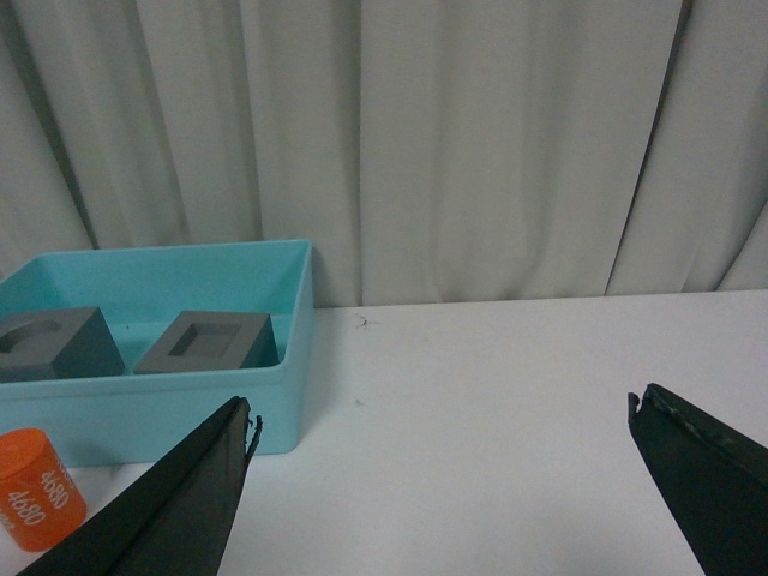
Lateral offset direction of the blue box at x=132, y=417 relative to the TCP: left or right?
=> That's left.
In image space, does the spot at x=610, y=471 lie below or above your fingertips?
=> The spot at x=610, y=471 appears below the fingertips in the picture.
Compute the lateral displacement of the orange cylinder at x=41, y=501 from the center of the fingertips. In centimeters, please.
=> Looks like 24.7 cm to the left.
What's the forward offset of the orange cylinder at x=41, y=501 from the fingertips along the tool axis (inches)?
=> About 5.3 in.
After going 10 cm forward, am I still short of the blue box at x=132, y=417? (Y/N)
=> Y
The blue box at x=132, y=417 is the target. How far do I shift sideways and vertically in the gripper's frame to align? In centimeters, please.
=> Shift 20.8 cm to the left and 20.3 cm down.
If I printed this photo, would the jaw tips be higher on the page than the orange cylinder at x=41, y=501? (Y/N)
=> Y.
